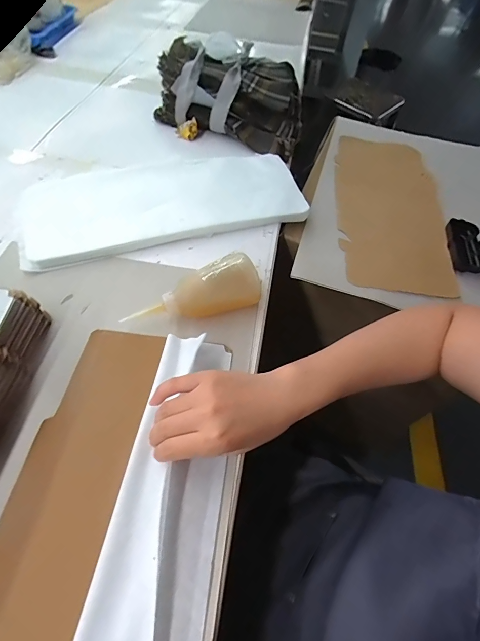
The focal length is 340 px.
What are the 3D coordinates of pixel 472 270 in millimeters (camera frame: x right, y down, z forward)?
(364, -78, 528)

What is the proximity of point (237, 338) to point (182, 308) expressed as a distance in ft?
0.250

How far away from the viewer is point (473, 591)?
0.208 meters

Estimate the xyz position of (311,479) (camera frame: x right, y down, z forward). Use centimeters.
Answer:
(10.1, 22.3, 47.5)

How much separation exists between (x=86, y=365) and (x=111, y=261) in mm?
158

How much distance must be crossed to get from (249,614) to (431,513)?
8.65 inches

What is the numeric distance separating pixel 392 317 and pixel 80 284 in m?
0.394

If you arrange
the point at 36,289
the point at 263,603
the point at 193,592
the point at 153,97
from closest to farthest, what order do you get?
the point at 193,592 → the point at 263,603 → the point at 36,289 → the point at 153,97

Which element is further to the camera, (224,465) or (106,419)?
(106,419)

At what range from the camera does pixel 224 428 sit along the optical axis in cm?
28.1

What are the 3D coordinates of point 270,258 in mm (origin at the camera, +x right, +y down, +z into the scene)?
(44, -91, 498)

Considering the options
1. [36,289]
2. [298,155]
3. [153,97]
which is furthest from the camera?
[298,155]

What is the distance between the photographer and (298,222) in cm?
55.6

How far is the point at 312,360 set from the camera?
0.347m

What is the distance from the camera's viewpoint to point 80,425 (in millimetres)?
363

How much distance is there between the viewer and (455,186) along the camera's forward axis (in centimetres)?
83.6

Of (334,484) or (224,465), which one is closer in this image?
(224,465)

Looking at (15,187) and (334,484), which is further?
(15,187)

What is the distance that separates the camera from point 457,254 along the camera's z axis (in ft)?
1.747

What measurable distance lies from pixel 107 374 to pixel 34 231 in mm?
258

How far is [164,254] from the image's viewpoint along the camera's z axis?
1.602ft

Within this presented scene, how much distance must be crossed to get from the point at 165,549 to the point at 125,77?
0.936 m

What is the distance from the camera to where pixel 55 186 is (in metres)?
0.540
